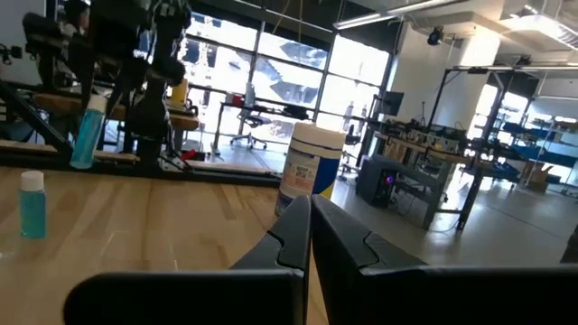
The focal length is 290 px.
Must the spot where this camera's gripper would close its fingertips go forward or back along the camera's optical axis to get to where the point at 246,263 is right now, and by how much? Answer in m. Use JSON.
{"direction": "back", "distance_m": 0.048}

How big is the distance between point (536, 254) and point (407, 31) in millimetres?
3657

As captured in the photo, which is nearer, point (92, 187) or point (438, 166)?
point (92, 187)

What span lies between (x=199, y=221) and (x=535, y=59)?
6.28 metres

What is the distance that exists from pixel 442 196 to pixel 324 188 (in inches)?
124.74

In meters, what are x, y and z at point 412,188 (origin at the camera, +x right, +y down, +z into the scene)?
(1.400, 0.320, 3.288)

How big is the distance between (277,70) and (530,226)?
4114 millimetres

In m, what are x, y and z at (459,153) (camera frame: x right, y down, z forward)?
(1.798, -0.069, 3.059)

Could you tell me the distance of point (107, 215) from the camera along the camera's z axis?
0.48 meters

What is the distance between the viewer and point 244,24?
4.35 metres

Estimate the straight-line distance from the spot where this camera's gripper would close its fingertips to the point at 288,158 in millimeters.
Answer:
448

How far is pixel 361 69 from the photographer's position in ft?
16.15

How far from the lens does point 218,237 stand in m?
0.49

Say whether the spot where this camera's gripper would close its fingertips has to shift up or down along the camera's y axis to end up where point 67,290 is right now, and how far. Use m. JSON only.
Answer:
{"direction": "down", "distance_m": 0.123}

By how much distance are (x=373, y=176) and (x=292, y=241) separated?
3.52m

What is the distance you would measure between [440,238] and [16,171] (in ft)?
10.03

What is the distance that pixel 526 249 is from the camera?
3.01m

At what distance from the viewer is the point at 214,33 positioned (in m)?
4.29

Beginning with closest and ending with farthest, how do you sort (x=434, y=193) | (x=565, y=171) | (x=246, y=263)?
(x=246, y=263) < (x=434, y=193) < (x=565, y=171)

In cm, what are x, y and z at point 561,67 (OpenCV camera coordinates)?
(415.6, -139.9, 442.6)

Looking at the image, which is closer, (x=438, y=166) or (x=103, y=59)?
(x=103, y=59)

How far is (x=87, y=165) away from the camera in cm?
34.0

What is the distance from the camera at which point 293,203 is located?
0.10 m

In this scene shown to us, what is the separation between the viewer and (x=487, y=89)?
3.74 meters

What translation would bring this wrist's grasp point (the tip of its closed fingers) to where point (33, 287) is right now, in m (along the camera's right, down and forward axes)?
(-0.279, 0.117, 0.200)

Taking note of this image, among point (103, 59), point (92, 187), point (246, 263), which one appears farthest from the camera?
point (92, 187)

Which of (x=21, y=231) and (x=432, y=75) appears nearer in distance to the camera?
(x=21, y=231)
